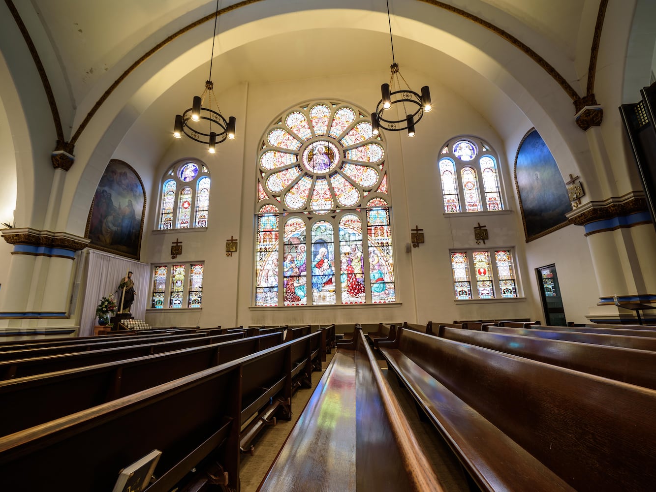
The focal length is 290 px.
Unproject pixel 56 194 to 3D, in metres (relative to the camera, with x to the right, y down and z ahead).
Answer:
(-5.80, -1.10, 6.23)

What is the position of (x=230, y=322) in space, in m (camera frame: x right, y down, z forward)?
(-2.81, 2.20, 8.41)

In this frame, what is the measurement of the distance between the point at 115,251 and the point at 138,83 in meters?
4.51

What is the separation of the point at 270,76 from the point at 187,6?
12.1 feet

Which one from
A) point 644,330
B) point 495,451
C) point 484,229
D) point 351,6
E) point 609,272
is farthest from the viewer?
point 484,229

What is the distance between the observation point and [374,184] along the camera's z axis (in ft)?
30.4

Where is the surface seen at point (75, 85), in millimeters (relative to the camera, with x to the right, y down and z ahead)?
(-5790, -3680, 6668)

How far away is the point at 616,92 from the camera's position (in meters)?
5.10

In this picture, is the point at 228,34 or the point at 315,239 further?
the point at 315,239

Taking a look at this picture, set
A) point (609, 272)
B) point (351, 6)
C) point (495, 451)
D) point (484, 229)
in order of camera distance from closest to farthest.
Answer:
point (495, 451), point (609, 272), point (351, 6), point (484, 229)

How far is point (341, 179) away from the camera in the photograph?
379 inches

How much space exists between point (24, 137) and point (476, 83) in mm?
11079

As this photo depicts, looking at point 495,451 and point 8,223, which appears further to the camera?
point 8,223

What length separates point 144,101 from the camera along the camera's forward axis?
7.01 metres

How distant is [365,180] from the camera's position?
9.47 meters

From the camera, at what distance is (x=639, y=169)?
4377mm

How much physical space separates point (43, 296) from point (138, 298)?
2.95 meters

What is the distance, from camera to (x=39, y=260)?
19.5ft

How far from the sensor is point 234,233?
29.5 feet

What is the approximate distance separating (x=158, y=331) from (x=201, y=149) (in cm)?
670

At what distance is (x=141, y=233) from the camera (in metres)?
9.26

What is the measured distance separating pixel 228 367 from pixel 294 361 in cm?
191

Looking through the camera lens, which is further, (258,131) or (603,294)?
(258,131)
